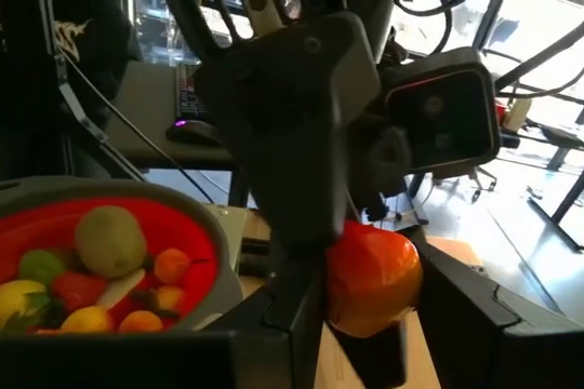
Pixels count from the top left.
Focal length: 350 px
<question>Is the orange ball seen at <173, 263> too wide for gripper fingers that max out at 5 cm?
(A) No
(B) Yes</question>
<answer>A</answer>
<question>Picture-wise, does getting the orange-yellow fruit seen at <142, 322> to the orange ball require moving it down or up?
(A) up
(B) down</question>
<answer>A</answer>
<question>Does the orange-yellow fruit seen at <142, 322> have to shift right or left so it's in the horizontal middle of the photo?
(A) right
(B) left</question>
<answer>A</answer>
